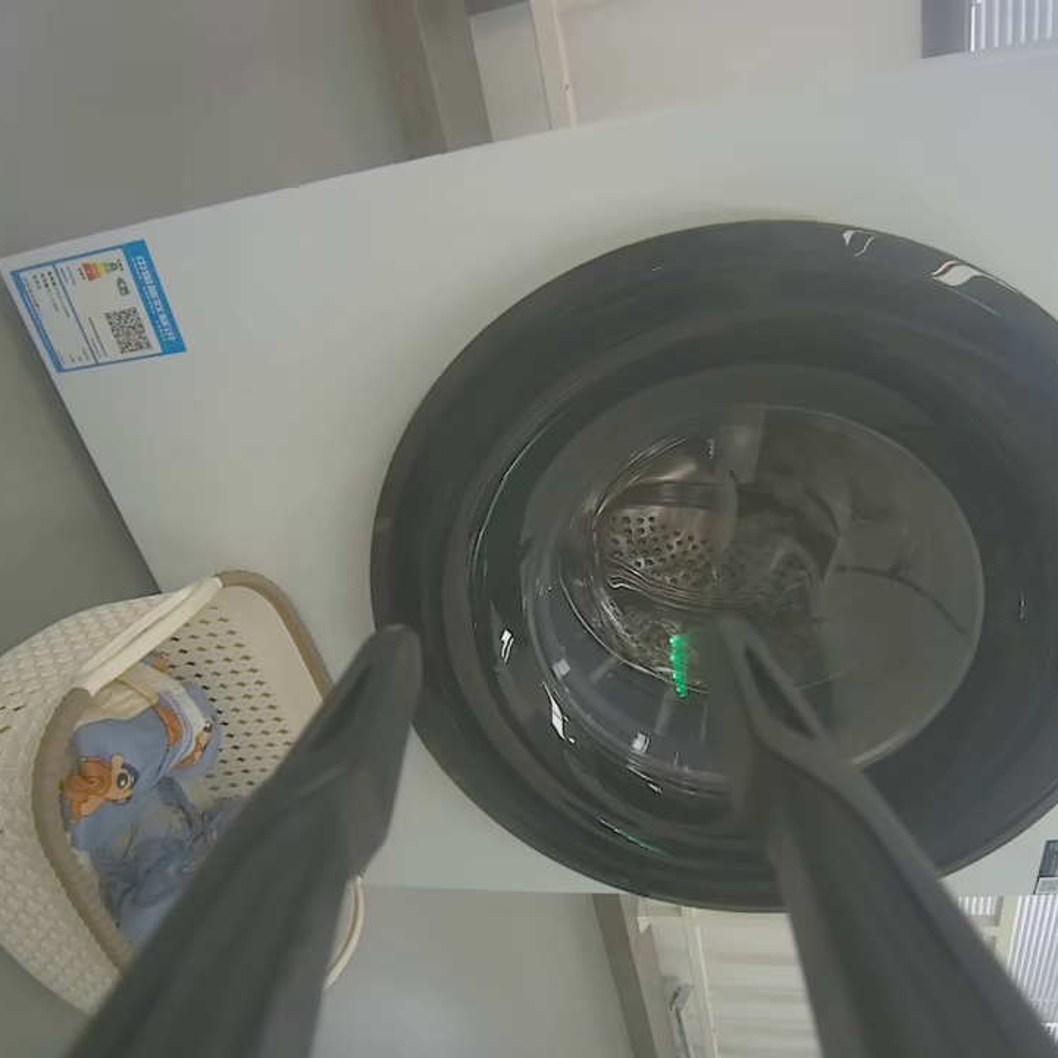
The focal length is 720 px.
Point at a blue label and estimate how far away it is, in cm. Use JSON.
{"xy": [97, 304], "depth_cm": 43.7}
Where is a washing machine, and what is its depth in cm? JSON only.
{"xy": [816, 162], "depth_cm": 34.8}
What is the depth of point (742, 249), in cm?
35.1
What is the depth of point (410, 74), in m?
0.99
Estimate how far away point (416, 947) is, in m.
0.96
